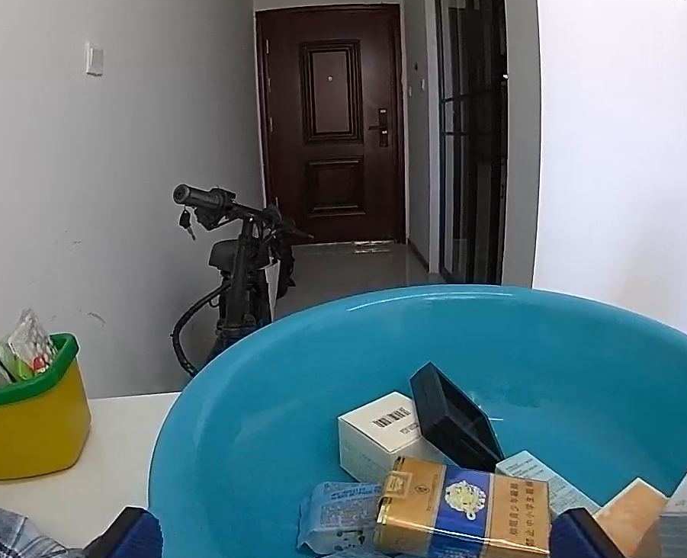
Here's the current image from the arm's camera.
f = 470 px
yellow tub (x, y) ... (10,424)
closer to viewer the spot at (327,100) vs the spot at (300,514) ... the spot at (300,514)
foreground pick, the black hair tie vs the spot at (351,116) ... not in frame
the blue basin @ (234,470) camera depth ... 22 centimetres
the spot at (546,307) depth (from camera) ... 34 centimetres
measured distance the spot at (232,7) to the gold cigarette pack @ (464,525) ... 335 centimetres
